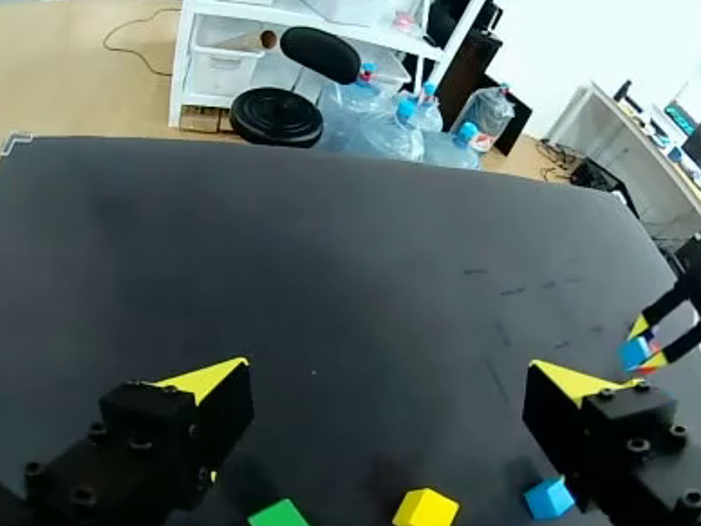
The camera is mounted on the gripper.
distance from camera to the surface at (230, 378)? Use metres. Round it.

Estimated at 0.10 m.

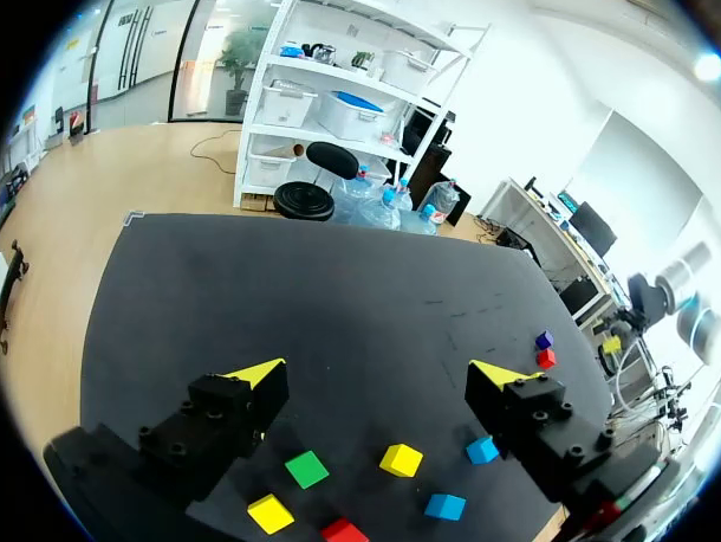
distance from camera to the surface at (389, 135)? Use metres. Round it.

Estimated at 1.58 m.

